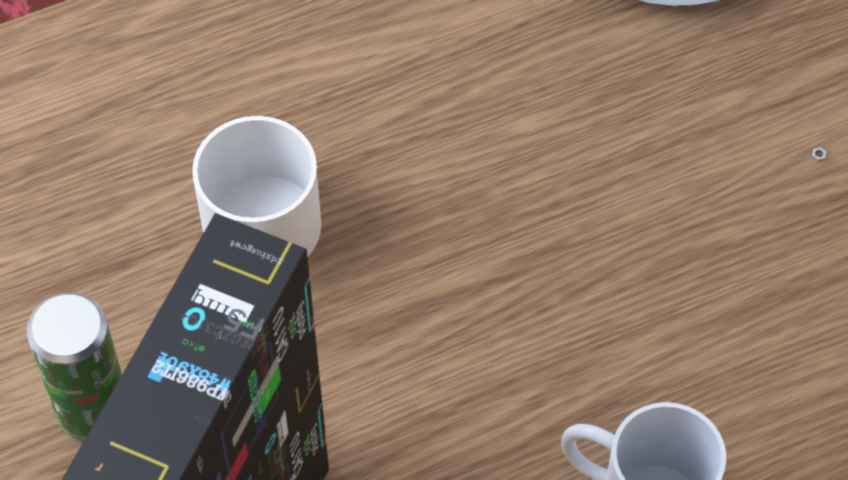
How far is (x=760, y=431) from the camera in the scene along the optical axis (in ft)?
4.997

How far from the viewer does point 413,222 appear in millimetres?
1608

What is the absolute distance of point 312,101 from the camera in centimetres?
166.2

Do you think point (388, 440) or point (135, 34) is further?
point (135, 34)

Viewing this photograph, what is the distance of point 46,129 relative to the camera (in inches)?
64.96

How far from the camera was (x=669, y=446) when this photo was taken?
1.475m

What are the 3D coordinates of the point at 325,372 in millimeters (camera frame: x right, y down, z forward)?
(-71, 96, 1547)

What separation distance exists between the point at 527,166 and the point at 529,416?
0.210 m

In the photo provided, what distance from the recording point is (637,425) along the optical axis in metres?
1.435

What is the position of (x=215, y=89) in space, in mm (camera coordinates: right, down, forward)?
(-163, -117, 1668)

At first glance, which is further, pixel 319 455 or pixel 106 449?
pixel 319 455

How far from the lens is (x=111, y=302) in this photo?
1.575 metres

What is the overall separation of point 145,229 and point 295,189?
117 mm

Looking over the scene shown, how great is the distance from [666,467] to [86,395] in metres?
0.407

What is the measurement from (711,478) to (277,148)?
0.404m

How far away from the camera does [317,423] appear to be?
1.422 metres

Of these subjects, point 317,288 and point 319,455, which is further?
point 317,288
